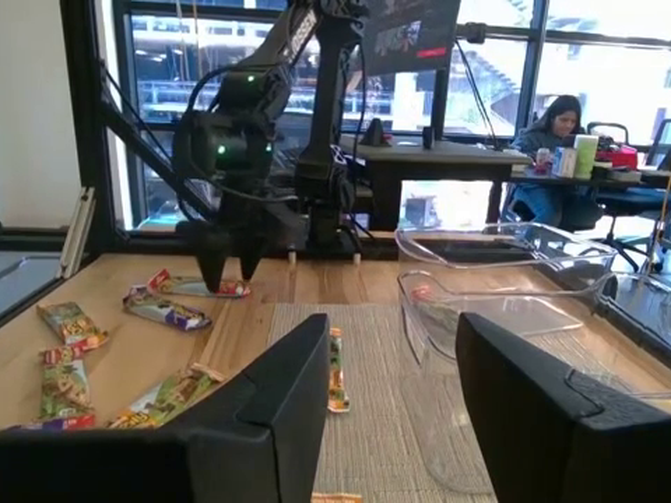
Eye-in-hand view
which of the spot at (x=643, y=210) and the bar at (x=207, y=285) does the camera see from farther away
The spot at (x=643, y=210) is more distant.
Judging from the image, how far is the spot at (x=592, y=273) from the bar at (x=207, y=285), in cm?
I'd say 55.5 cm.
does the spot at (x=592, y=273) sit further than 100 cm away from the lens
No.
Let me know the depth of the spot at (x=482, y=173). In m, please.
That's 1.164 m.
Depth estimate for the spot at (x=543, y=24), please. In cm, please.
The depth is 324.9 cm.
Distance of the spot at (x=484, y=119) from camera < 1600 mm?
No.
